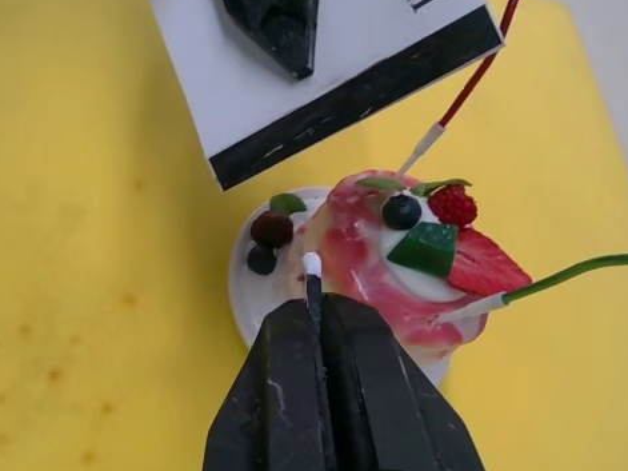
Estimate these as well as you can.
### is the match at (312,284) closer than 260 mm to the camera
yes

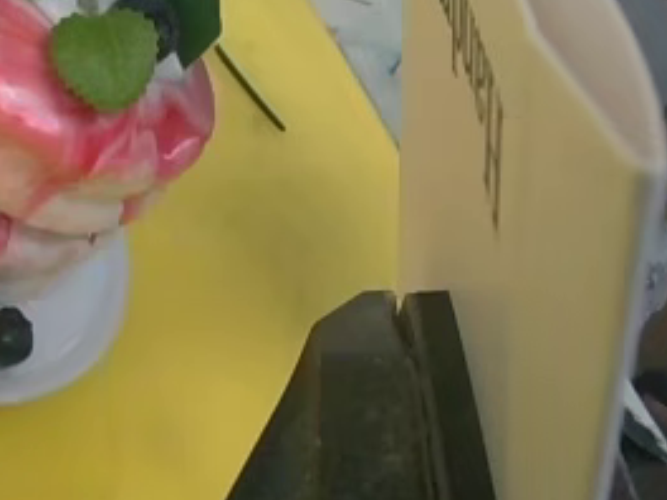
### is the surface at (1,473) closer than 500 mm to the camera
yes

